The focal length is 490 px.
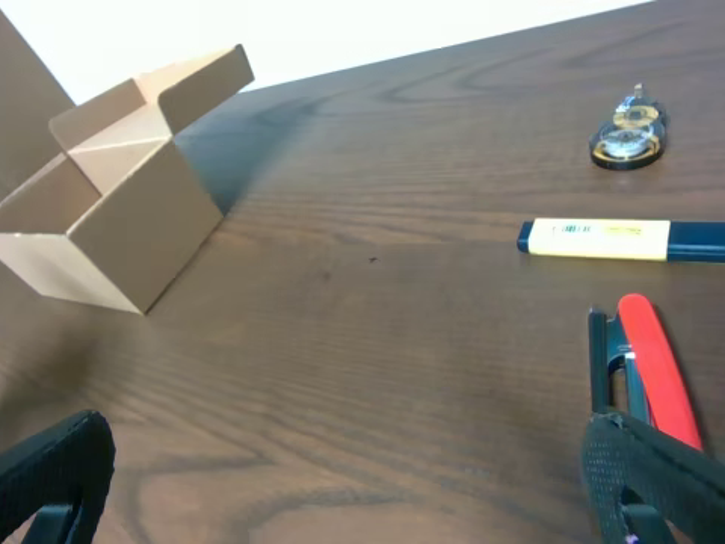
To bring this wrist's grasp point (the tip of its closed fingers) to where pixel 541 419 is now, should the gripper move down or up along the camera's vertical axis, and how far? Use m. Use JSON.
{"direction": "down", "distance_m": 0.039}

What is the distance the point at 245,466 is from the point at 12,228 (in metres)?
0.398

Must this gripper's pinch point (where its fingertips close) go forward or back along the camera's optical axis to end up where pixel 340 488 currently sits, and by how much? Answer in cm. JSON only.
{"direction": "forward", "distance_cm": 16.3}

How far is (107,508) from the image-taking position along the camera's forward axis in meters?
0.299

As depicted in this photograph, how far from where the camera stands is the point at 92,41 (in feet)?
2.666

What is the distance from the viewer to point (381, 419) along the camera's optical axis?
10.94 inches

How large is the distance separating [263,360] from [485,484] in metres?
0.171

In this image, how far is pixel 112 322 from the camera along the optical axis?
17.47 inches

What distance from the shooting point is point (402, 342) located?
1.019 feet

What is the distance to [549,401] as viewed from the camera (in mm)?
252

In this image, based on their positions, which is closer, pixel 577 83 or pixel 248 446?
pixel 248 446

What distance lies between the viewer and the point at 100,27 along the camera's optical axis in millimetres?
783

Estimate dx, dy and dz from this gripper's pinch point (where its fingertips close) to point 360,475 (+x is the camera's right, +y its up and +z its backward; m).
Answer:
(0.003, -0.073, -0.164)

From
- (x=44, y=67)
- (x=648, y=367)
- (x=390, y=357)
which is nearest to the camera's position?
(x=648, y=367)

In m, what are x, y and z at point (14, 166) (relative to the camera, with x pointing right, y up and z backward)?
(-0.648, 0.196, -0.874)

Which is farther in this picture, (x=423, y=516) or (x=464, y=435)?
(x=464, y=435)

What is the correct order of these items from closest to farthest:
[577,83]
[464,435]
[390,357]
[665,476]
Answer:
[665,476]
[464,435]
[390,357]
[577,83]

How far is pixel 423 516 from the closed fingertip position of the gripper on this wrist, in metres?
0.165

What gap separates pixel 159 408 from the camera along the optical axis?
13.58 inches

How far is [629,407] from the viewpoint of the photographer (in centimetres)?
22.3

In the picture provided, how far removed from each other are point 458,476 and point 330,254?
0.680ft

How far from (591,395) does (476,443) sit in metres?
0.060

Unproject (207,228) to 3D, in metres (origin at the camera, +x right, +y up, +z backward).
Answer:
(-0.156, 0.043, -0.486)

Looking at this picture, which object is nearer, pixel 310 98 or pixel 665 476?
pixel 665 476

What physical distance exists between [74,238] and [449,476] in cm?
32.2

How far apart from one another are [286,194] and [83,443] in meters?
0.423

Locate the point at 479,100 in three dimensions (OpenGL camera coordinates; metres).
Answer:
(0.114, 0.169, -0.486)
